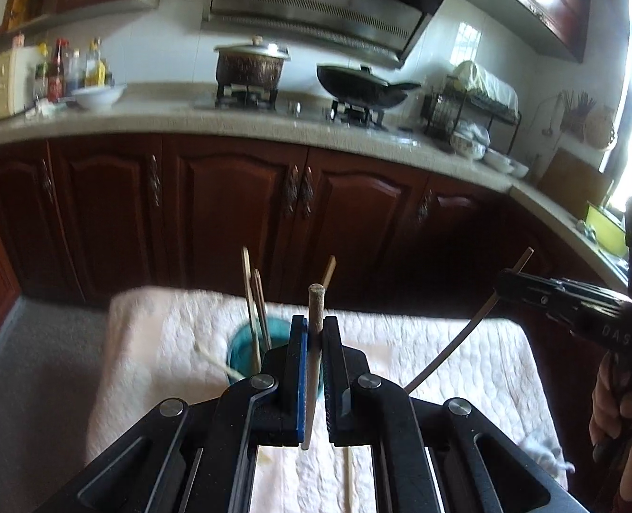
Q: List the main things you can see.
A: Gripper, wooden sticks, teal container, quilted cloth, cabinets, stove, pot, wok, bottles, bowls, dish rack.
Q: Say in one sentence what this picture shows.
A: A black gripper holds a wooden stick upright over a white quilted cloth in a kitchen, with a teal container of sticks just behind it.
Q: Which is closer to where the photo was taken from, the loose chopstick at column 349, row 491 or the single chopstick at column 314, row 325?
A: single chopstick
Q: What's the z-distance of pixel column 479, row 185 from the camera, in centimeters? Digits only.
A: 90.1
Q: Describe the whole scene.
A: The view looks across a surface covered with a white quilted cloth toward a kitchen counter with dark reddish-brown cabinets. A black gripper in front holds a wooden stick near a teal container with more sticks in it, while another gripper and part of a hand show at the right. On the counter are a covered pot and a black wok on the stove, with bottles to the left and a dish rack to the right.
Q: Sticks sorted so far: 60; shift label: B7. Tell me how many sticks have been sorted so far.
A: 60 sticks have been sorted so far.
